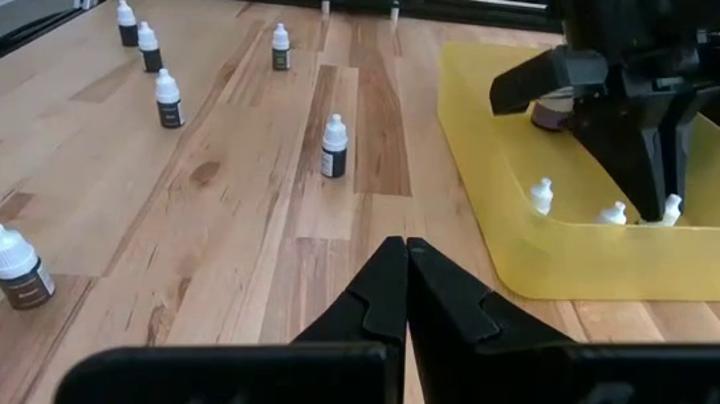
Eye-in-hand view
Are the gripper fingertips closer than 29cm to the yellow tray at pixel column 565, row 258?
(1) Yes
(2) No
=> (1)
